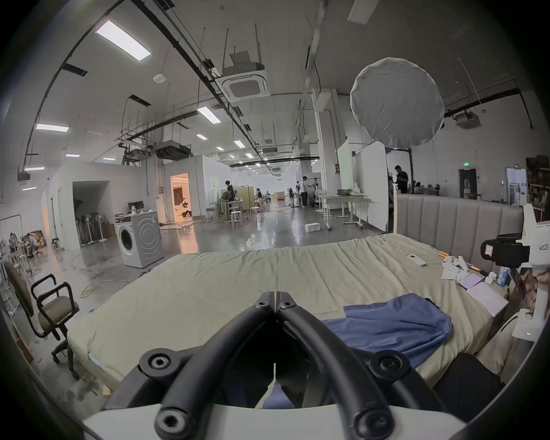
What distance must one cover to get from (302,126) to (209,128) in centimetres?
447.4

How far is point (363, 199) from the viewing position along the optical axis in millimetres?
3415

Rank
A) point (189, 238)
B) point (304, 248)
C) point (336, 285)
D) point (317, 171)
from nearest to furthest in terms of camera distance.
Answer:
point (336, 285), point (304, 248), point (189, 238), point (317, 171)

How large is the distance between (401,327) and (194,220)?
7.89 meters

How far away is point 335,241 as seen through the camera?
2.80 meters

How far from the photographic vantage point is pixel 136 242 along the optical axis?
1.93 meters

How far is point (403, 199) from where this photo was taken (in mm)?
1109

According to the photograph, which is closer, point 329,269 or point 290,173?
point 329,269

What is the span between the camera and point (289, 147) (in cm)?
805.8

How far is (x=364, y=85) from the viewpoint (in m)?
0.92

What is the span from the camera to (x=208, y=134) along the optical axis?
23.656ft

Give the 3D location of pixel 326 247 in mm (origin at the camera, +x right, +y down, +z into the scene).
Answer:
(377, 201, 1182)

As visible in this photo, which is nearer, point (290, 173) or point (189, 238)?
point (189, 238)

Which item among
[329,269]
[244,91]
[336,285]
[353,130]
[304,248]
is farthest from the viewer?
[353,130]

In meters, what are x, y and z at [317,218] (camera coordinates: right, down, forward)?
(1.320, -0.046, 5.117)

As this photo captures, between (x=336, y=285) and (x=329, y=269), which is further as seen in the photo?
(x=329, y=269)

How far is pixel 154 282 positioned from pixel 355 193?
4.05 metres

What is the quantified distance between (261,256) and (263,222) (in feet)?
14.04

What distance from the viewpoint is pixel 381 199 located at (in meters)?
2.79

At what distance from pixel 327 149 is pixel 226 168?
491.5 centimetres

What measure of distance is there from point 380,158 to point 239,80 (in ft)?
10.26

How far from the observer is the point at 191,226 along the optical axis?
226.96 inches

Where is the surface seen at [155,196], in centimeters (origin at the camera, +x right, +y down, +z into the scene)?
(-542.7, -108.6, 633.2)
